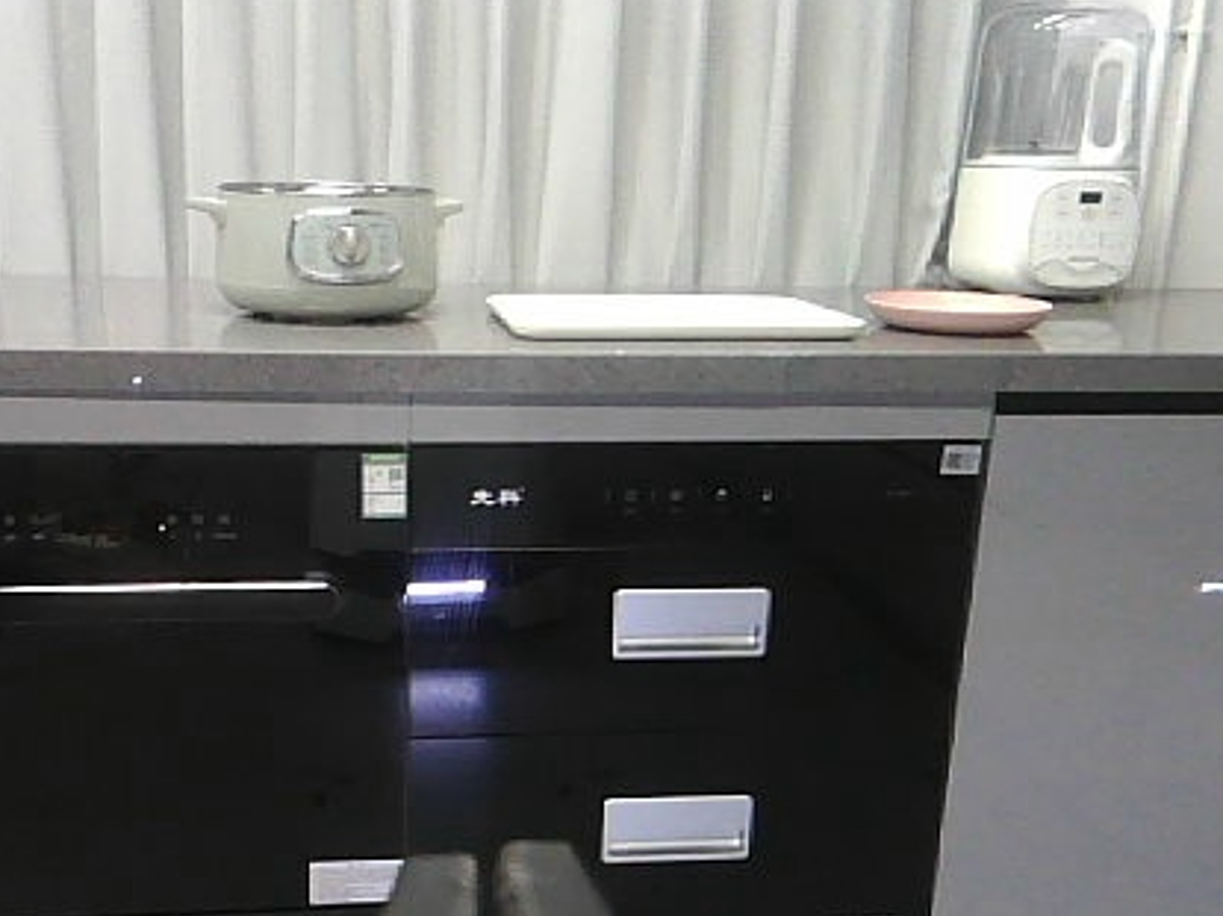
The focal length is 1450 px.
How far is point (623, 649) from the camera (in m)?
1.494
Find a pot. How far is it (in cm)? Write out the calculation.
Pixel: (322, 251)
Opposite edges: (219, 251), (434, 251)
Apparent size = 434 - 219 = 215 px
True size ≈ 22.6 cm
Depth = focal length · true size / apparent size = 1450 · 22.6 / 215 = 152.4 cm
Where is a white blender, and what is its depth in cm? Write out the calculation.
Pixel: (1056, 110)
Opposite edges: (967, 143), (1138, 153)
Apparent size = √((1138 - 967)² + (153 - 143)²) = 171 px
True size ≈ 21.5 cm
Depth = focal length · true size / apparent size = 1450 · 21.5 / 171 = 182.3 cm
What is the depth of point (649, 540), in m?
1.460
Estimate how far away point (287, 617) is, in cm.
143.3
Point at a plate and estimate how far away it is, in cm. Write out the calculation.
Pixel: (932, 310)
Opposite edges: (873, 308), (1043, 317)
Apparent size = √((1043 - 873)² + (317 - 308)²) = 170 px
True size ≈ 17.6 cm
Depth = focal length · true size / apparent size = 1450 · 17.6 / 170 = 150.1 cm
